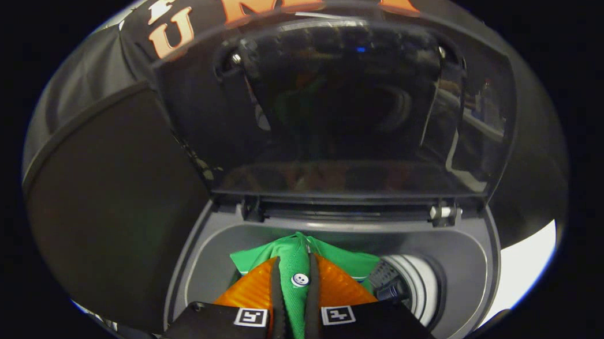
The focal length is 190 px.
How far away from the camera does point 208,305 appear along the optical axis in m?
0.057

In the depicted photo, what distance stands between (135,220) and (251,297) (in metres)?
0.259

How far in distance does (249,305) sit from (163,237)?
0.283 m

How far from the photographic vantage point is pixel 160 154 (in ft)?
0.834

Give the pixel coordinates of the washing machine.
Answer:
(463, 268)

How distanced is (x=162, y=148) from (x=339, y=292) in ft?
1.096

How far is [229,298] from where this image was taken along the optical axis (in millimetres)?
71

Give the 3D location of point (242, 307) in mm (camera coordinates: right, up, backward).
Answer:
(-29, -77, -65)

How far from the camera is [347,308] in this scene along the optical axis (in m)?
0.062

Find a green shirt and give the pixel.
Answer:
[296, 254]

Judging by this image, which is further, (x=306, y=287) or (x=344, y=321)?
(x=306, y=287)

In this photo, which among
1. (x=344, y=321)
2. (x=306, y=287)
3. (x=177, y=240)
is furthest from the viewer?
(x=177, y=240)

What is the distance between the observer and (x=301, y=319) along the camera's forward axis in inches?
2.39

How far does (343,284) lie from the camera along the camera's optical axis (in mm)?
90

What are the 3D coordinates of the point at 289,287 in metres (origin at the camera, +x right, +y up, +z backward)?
(-0.007, -0.076, -0.087)

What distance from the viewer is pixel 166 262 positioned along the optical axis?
0.233 meters

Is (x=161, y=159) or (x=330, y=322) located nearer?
(x=330, y=322)

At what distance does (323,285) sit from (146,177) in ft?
0.984

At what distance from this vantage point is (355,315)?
5.5 cm
